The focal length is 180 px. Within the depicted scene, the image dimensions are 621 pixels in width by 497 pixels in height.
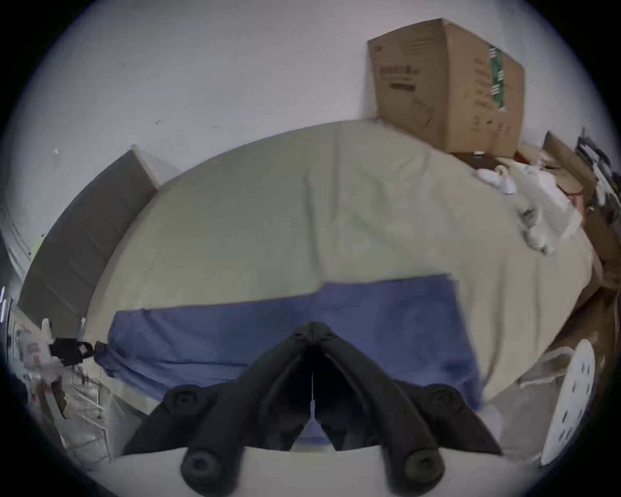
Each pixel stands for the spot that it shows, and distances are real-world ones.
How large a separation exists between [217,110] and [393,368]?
1.20 m

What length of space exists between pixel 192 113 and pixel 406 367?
1281 mm

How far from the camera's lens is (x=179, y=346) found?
0.745ft

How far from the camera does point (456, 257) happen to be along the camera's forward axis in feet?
0.73

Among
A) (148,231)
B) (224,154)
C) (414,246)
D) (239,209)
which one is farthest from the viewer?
(224,154)

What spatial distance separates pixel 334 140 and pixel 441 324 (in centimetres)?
67.0

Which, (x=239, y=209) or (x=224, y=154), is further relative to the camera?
(x=224, y=154)

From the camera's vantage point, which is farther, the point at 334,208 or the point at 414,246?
the point at 334,208

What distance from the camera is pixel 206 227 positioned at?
1.408ft

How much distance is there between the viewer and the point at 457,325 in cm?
16.5

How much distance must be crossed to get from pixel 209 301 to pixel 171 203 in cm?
67.7

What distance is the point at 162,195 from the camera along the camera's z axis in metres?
0.85

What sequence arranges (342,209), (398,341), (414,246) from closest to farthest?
(398,341), (414,246), (342,209)

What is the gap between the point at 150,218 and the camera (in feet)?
2.17

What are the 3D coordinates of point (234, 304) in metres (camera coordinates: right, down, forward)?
(-0.117, 0.086, 0.263)

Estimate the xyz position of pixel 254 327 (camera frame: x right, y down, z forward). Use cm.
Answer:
(-7.7, 10.8, 23.1)

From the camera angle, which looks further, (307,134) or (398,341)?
(307,134)

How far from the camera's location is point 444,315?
0.18 m

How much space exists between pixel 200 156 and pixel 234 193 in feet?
2.35

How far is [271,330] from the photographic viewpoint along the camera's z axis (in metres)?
0.22

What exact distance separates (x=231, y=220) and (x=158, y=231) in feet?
1.26

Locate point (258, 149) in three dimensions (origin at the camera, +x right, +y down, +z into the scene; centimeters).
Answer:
(-24.5, -47.6, 77.3)

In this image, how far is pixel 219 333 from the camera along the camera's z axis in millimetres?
234
